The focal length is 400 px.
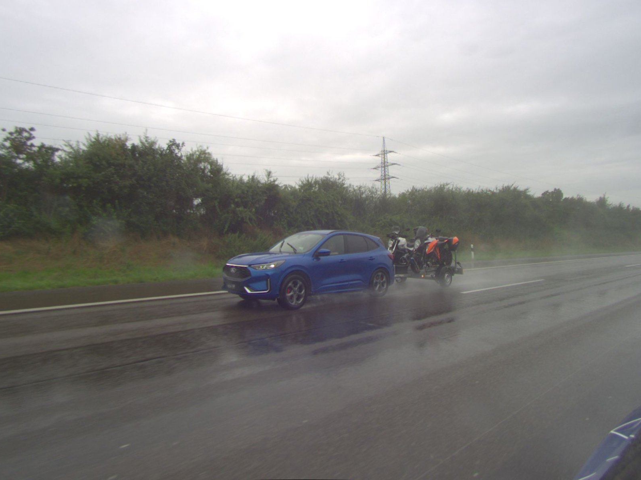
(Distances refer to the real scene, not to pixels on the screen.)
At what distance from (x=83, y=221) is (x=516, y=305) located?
15.9 meters

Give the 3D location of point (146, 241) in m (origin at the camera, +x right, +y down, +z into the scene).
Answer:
(-7.70, 0.06, 17.27)

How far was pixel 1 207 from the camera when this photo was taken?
14.3m

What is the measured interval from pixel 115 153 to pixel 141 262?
5.11 metres

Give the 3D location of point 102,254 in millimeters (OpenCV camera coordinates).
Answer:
(-8393, 541, 14955)

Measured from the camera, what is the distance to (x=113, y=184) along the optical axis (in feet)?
53.3

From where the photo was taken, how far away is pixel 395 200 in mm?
32187

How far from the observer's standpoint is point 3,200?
48.7 ft

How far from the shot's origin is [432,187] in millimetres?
36224

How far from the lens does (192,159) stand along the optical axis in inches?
816

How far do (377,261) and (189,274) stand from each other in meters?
7.48

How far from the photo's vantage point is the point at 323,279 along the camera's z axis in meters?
8.65

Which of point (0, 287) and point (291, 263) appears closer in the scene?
point (291, 263)

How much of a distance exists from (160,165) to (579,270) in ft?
63.4

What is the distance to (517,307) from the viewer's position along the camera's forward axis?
8446 mm

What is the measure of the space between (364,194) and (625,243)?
54281mm

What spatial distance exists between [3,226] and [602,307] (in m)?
18.1

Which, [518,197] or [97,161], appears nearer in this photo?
[97,161]

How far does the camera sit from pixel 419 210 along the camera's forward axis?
34902mm

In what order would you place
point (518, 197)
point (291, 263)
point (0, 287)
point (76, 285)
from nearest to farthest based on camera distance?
point (291, 263), point (0, 287), point (76, 285), point (518, 197)

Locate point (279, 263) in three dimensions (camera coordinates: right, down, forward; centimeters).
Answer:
(-85, 45, 815)

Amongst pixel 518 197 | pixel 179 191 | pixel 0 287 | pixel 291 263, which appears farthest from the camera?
pixel 518 197

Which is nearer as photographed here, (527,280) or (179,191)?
(527,280)
